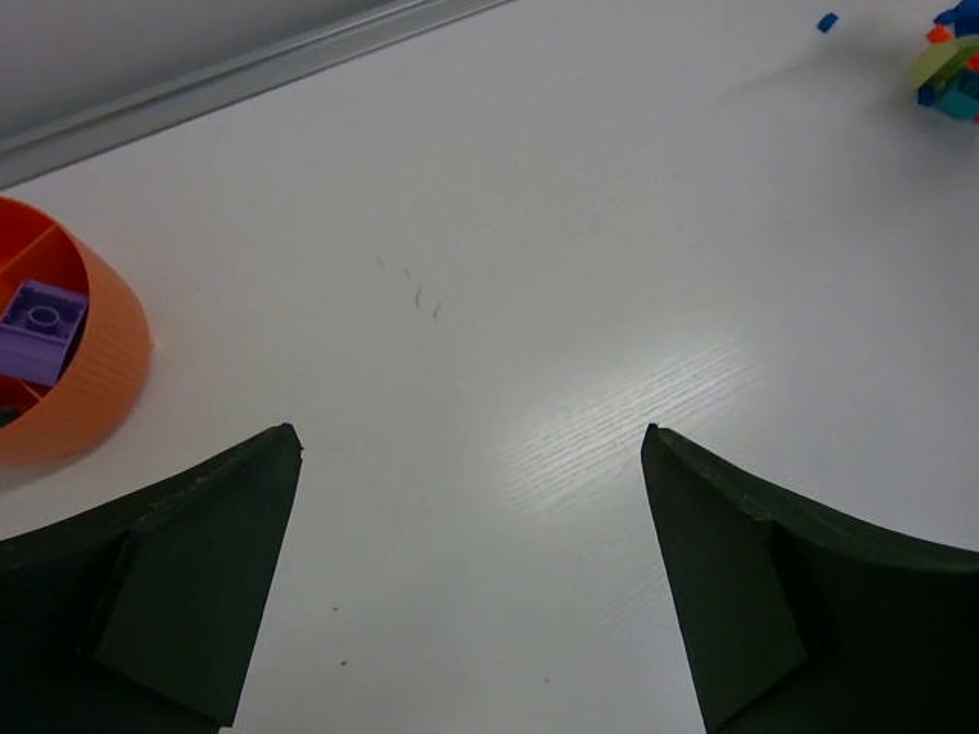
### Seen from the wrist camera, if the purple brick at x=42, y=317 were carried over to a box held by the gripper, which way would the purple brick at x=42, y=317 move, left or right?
right

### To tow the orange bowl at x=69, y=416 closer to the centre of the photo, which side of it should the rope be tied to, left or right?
right

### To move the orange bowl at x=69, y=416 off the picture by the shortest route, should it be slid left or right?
left

